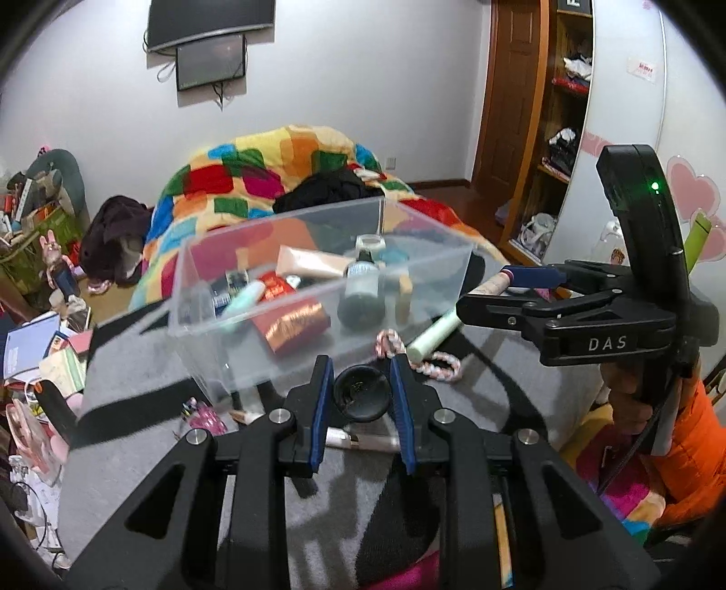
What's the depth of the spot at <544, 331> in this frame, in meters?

0.101

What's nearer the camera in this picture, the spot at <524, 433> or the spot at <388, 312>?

spot at <524, 433>

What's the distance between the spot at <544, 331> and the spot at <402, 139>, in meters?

2.185

